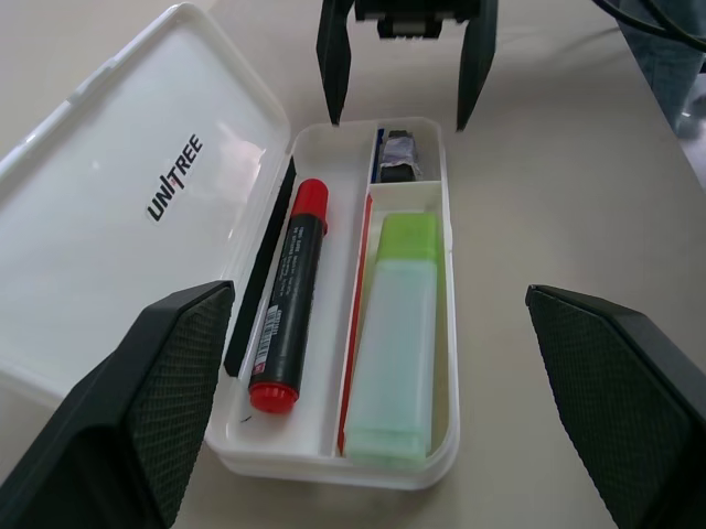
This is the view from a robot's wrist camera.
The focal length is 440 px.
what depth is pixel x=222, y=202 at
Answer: 7.7 inches
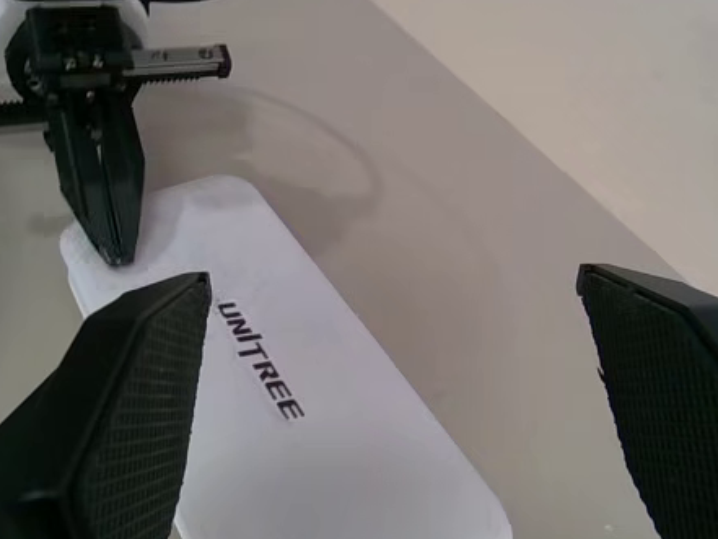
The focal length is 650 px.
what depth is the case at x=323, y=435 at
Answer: 8.5 inches
